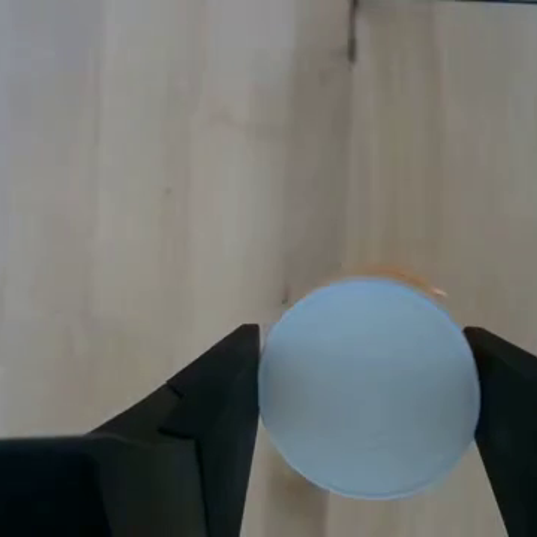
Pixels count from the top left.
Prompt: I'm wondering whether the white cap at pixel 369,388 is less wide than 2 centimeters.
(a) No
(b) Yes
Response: a

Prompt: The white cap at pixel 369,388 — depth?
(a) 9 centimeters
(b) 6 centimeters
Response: a

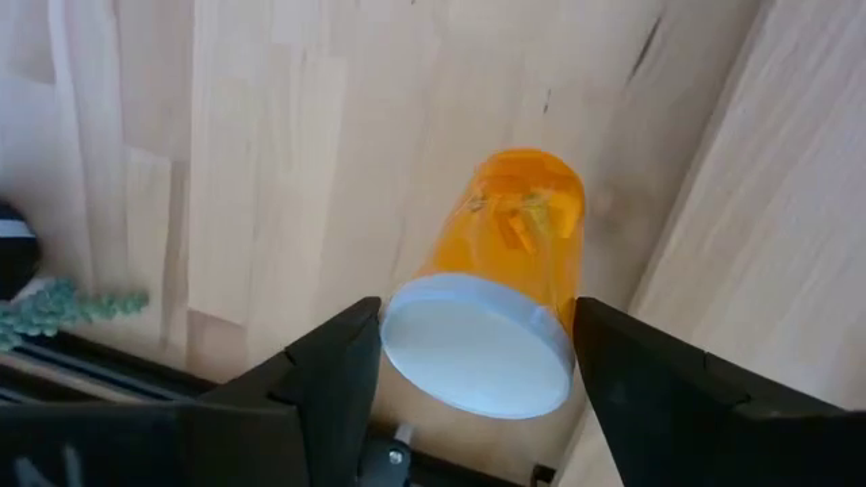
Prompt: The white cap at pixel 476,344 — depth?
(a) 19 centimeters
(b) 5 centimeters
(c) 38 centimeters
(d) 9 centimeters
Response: d

